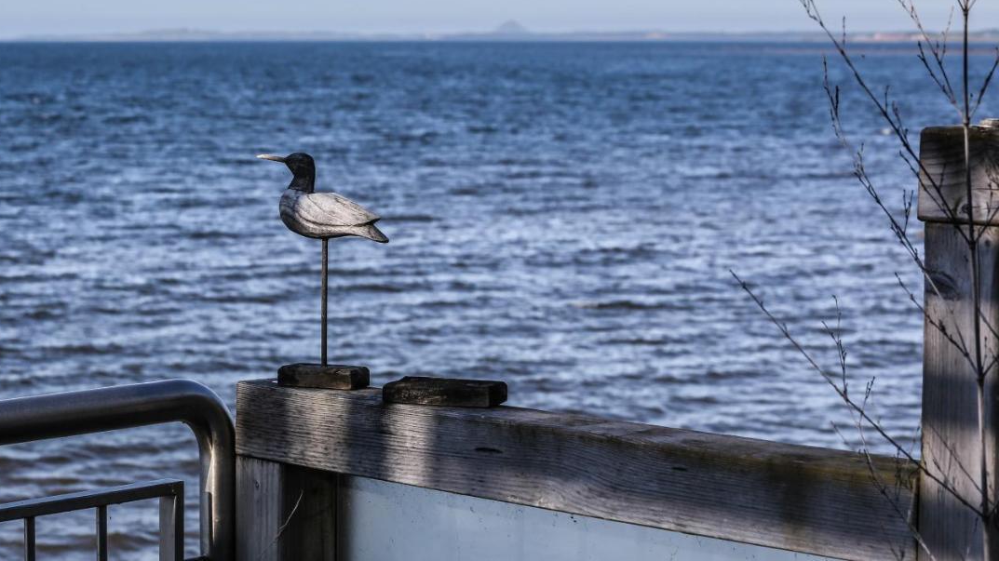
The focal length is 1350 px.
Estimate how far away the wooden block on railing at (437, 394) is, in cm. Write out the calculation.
Opposite edges: (382, 388), (507, 395)
Real size ≈ 25.3 cm
Apparent size = √((507 − 382)² + (395 − 388)²) = 125 px
Depth = focal length × real size ÷ apparent size = 1350 × 25.3 ÷ 125 = 273.2 cm
